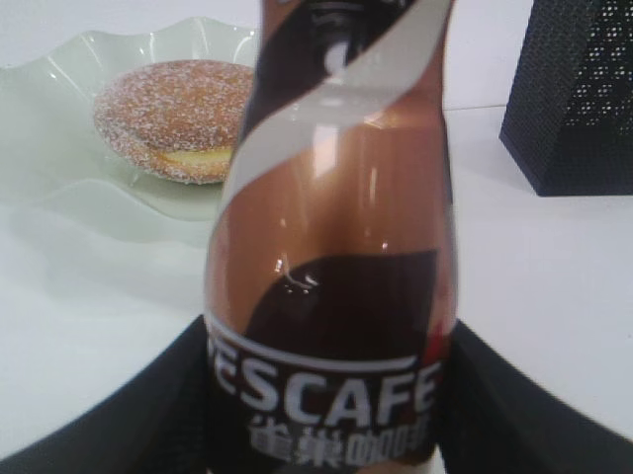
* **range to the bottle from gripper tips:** 2 inches.
